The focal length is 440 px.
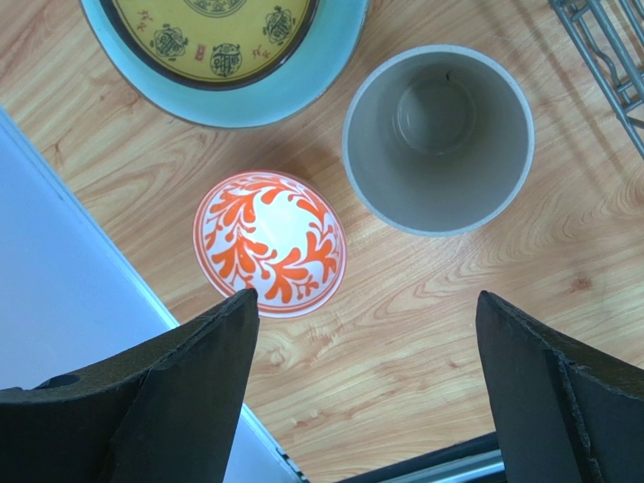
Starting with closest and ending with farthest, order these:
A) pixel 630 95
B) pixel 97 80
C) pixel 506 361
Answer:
pixel 506 361 → pixel 630 95 → pixel 97 80

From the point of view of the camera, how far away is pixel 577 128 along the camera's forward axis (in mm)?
289

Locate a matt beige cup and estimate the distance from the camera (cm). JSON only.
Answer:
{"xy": [438, 141], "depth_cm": 31.5}

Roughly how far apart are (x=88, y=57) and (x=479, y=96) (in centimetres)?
30.0

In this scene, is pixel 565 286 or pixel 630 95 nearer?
pixel 630 95

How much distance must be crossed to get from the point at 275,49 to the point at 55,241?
306 mm

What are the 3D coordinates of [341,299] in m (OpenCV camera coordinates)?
(0.018, 0.052, 0.390)

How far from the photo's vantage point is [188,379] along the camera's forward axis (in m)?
0.094

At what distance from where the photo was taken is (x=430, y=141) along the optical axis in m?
0.317

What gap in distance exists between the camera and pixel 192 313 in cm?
43.5

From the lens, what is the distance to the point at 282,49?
0.932 ft

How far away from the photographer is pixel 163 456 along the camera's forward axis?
8.3 centimetres

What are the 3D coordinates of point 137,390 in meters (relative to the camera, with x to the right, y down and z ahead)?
(-0.030, 0.025, 0.074)

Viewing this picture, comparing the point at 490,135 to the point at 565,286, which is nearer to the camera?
the point at 490,135

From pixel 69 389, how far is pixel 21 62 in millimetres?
403

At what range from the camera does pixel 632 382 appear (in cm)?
6.8

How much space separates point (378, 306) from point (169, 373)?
31.0 cm

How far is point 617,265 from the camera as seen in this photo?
0.317 meters
